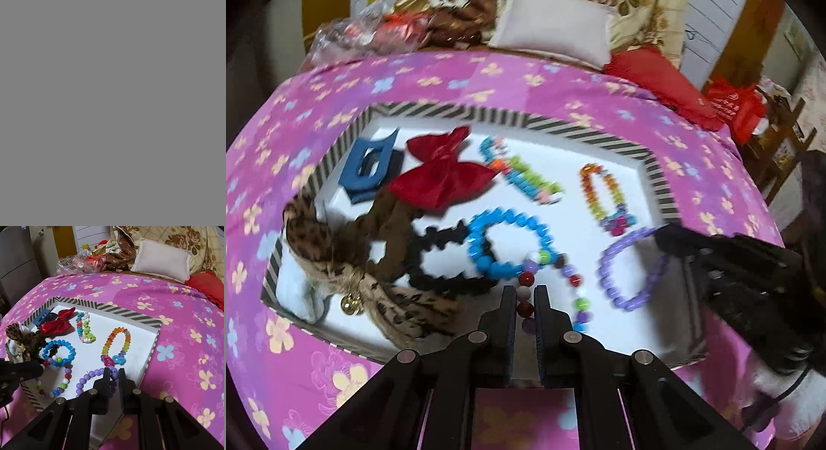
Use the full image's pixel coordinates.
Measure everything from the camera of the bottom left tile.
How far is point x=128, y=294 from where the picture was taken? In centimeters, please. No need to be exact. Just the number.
30
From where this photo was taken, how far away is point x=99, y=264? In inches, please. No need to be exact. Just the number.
25
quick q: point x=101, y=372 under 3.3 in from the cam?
No
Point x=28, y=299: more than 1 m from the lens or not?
No
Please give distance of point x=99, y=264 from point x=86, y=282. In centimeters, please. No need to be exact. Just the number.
35
